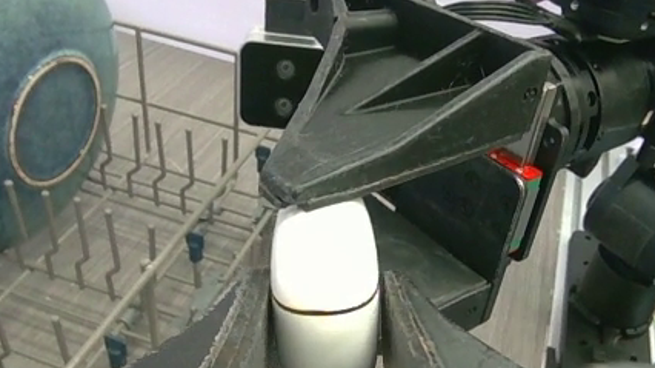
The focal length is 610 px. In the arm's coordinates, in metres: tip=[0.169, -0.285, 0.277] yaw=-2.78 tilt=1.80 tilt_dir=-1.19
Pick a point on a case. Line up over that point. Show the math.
Case: at (328, 311)
Spot straight below the gripper: (327, 286)
Offset right in the picture ≈ -0.001 m
Offset up in the picture ≈ -0.024 m
Picture right, in the arm's axes = (cos(yaw), sin(yaw)) = (cos(-2.78), sin(-2.78)) = (-0.935, -0.354)
Picture up, in the arm's axes = (-sin(yaw), cos(yaw)) = (0.354, -0.935)
Move = offset right × picture right + offset up × picture up = -0.001 × (-0.935, -0.354) + (-0.024) × (0.354, -0.935) = (-0.008, 0.023) m
New position = tip + move = (0.169, -0.285) + (-0.008, 0.023) = (0.161, -0.262) m
Distance to move = √((-0.008)² + 0.023²) = 0.024 m
Lined up already (within 0.02 m)? 0.024 ≥ 0.02, so no
